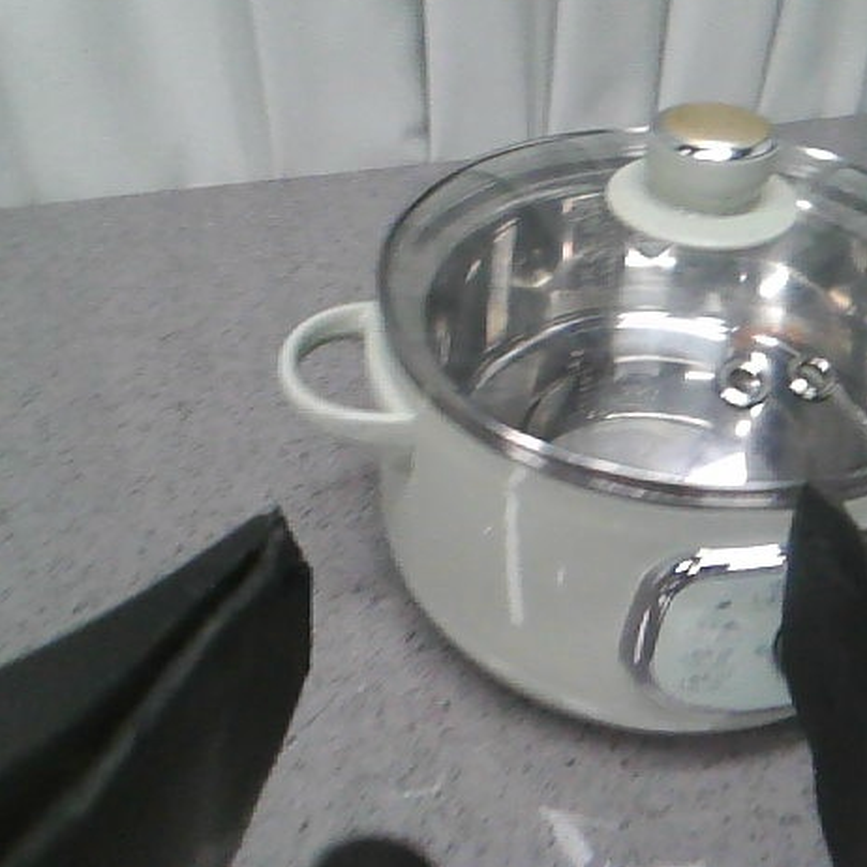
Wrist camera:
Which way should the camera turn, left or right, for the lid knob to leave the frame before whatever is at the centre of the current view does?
left
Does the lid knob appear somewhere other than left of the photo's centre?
yes
